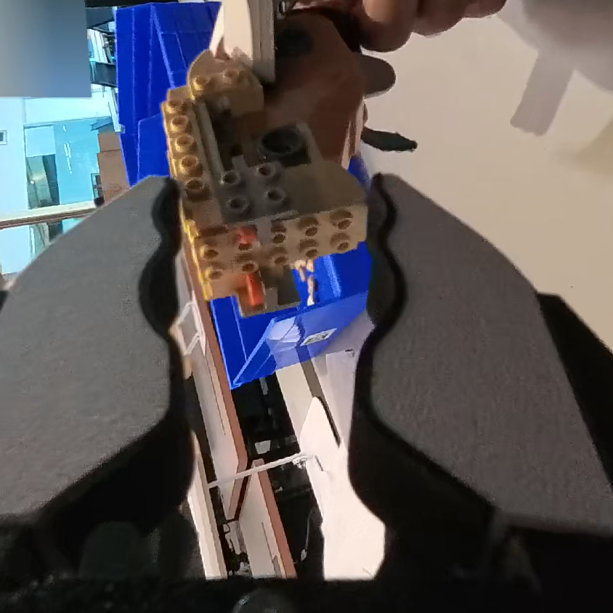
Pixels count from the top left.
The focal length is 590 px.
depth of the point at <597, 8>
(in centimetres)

Depth: 23.2 cm.

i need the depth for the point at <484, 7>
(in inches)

Estimated at 9.0 in.

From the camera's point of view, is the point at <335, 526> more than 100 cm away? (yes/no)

no

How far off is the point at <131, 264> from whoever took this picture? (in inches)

3.8 in from the camera.

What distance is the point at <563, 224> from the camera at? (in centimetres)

Estimated at 28.2 cm.

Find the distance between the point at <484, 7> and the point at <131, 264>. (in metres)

roughly 0.205 m

